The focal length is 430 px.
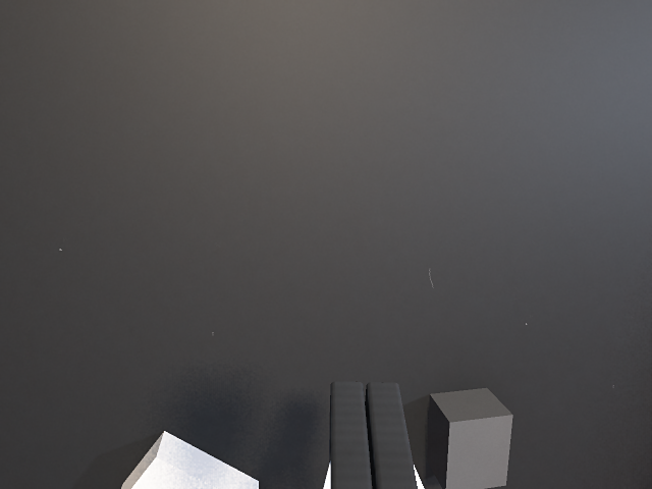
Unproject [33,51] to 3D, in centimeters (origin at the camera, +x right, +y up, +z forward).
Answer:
(-10.4, 6.9, 15.2)

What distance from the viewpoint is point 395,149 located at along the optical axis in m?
0.181

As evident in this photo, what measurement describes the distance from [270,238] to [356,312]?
5.2 cm

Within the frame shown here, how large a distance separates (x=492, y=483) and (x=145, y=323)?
0.175 metres

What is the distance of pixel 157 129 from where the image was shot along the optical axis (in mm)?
164

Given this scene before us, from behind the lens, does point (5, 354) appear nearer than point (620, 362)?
Yes

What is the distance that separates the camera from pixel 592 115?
19.2cm

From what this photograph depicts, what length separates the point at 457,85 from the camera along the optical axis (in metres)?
0.179

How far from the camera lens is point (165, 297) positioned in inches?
7.06

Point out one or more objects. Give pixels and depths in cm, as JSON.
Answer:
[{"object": "block", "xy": [469, 439], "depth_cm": 19.3}]

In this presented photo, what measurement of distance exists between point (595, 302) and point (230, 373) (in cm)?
18.2

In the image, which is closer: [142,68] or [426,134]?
[142,68]

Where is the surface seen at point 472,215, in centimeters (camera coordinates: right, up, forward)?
(6.6, 1.3, 19.4)

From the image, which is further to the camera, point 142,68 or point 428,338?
point 428,338

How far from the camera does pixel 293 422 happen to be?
20.2 cm

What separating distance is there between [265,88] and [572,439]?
9.41 inches

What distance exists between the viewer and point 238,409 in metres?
0.196

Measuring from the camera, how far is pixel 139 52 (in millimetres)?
157
